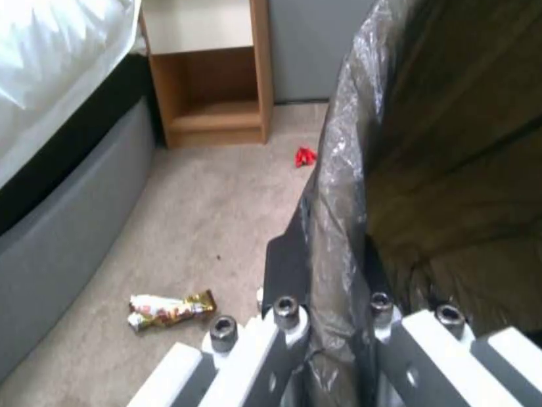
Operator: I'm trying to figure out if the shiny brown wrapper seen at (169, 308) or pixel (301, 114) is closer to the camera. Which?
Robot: the shiny brown wrapper seen at (169, 308)
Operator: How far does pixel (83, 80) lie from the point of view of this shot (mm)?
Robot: 816 mm
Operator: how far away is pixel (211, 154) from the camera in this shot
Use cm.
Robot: 127.3 cm
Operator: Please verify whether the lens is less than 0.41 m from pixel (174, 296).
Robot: no
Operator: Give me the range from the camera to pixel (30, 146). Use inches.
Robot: 27.1 in
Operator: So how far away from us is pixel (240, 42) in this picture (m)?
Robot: 1.141 m
